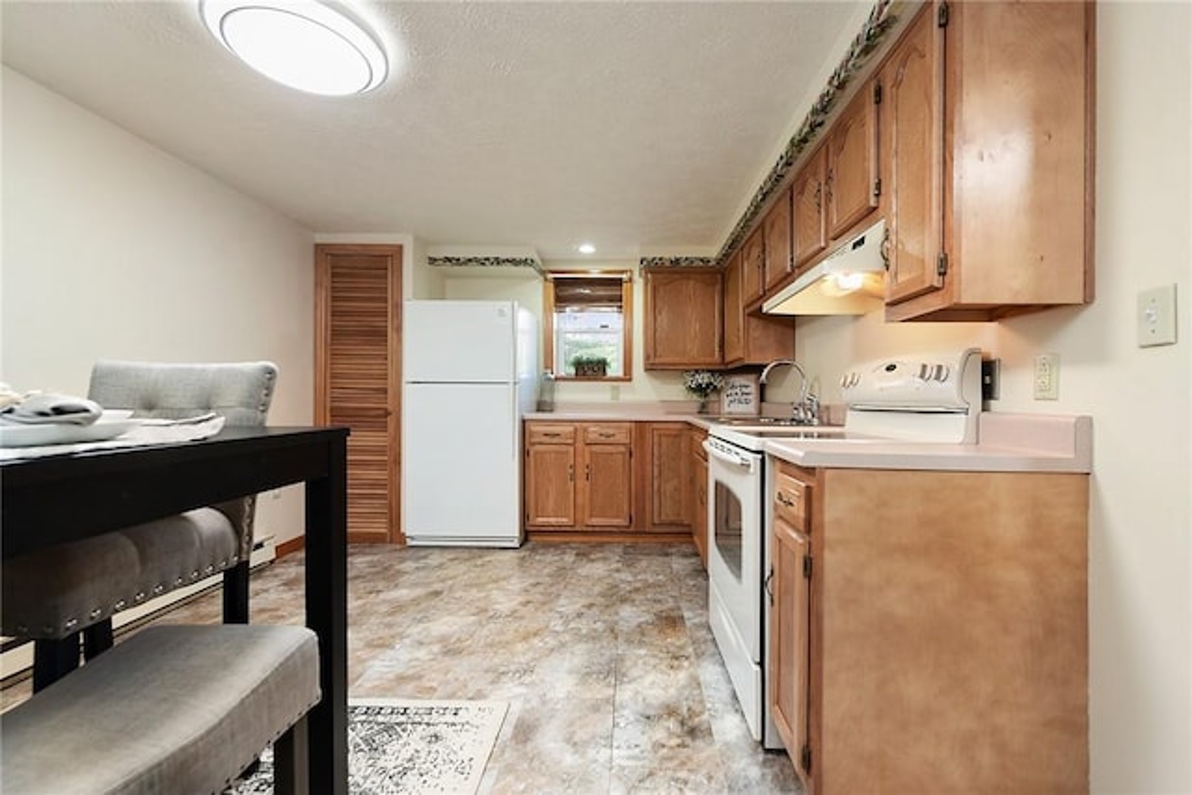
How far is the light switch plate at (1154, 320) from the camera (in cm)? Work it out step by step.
Opposite edges: (1157, 287), (1157, 346)
Physical size ≈ 11.6 cm
Size in the image = 346 - 287 = 59 px
Focal length ≈ 510 px
Depth = focal length × physical size / size in the image = 510 × 11.6 / 59 = 100.3 cm
